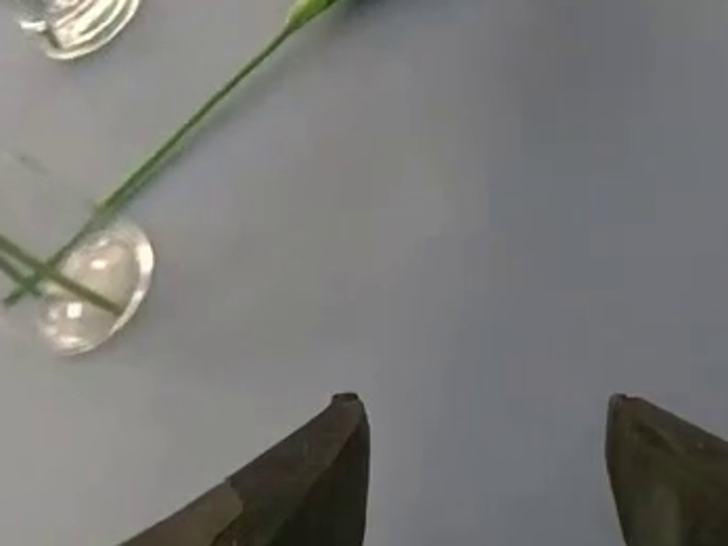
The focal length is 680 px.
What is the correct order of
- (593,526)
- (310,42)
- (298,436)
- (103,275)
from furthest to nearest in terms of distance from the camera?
1. (310,42)
2. (103,275)
3. (593,526)
4. (298,436)

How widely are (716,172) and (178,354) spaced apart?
184 millimetres

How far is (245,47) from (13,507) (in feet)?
0.678

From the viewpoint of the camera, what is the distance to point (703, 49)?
8.23 inches

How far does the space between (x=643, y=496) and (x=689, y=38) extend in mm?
178

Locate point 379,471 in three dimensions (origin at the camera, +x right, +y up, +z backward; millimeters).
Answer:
(5, -56, -190)

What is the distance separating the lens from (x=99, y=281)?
0.844 feet

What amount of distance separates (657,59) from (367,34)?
118 mm

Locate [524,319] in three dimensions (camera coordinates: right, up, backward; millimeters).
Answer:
(46, -13, -192)

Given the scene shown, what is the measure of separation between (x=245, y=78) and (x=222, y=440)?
160 millimetres

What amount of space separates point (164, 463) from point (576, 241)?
5.85 inches

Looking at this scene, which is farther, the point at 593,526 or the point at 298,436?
the point at 593,526

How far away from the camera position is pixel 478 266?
8.16 inches

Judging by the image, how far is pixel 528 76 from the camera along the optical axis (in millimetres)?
235

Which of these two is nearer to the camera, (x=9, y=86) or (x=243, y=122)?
(x=243, y=122)

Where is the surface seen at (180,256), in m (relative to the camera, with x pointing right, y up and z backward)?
(-0.069, 0.006, -0.267)

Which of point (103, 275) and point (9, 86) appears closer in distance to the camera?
point (103, 275)

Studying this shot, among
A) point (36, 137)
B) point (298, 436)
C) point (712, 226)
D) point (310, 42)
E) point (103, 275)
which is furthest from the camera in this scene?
point (36, 137)

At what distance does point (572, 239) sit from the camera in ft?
0.649

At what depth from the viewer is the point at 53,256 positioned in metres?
0.247

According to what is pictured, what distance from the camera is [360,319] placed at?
217 mm

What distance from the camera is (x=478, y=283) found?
20.4 centimetres

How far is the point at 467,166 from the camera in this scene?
0.747 feet
